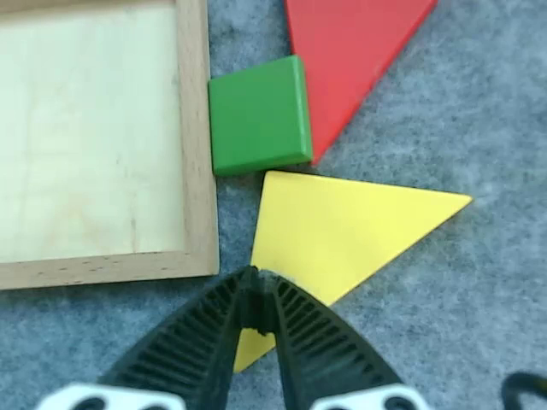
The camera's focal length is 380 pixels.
Input: The surface at (510,49) — depth?
Output: 138 mm
Input: What's the z-distance of the green square at pixel (258,114) from the camera?
Output: 132 mm
Input: Could you estimate how far the yellow triangle at pixel (342,231) is from the camera?
Output: 125 mm
Input: Does the surface at (97,389) or the red triangle at pixel (346,47) sit farther from the camera?
Output: the red triangle at pixel (346,47)
Input: What's the distance from my viewpoint to the surface at (321,385)?
Output: 79 mm
